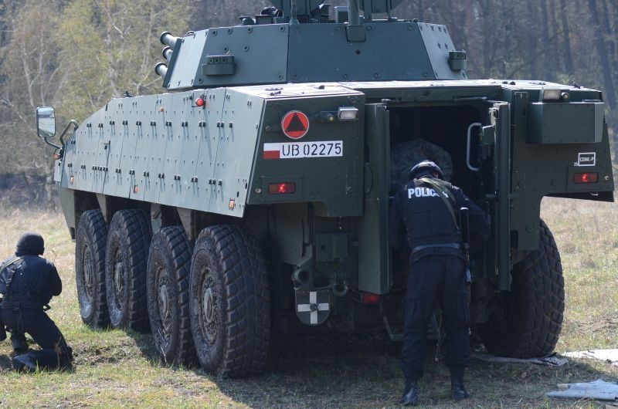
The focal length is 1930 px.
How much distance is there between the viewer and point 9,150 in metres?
53.6

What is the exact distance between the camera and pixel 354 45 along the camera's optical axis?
50.8 feet

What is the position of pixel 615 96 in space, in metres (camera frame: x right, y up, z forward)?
(9.42, 3.31, 59.43)

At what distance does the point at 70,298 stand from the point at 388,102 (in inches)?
415

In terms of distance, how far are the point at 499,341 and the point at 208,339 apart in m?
2.32

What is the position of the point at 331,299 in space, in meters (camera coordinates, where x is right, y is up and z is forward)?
(0.15, -0.61, 12.49)

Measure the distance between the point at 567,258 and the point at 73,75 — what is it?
27.3 meters

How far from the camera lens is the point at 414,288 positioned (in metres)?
11.7

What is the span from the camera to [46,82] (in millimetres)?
53557

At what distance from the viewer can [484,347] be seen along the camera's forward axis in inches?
602

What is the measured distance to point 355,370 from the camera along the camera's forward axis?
46.4 ft

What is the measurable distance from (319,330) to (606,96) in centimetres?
4569

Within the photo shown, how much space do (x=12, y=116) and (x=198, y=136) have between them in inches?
1678

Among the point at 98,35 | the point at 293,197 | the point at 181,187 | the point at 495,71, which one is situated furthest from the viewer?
the point at 495,71

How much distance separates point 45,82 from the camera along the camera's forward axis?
53307 millimetres

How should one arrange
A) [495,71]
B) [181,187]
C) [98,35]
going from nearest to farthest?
[181,187]
[98,35]
[495,71]

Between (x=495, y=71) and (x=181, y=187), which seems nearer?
(x=181, y=187)

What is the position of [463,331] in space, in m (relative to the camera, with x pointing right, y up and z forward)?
(0.95, -0.78, 11.89)

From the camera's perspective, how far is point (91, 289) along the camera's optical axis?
1945 centimetres

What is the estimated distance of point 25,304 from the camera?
14.9 metres

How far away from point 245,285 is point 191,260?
119 centimetres

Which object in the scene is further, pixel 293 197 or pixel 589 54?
pixel 589 54
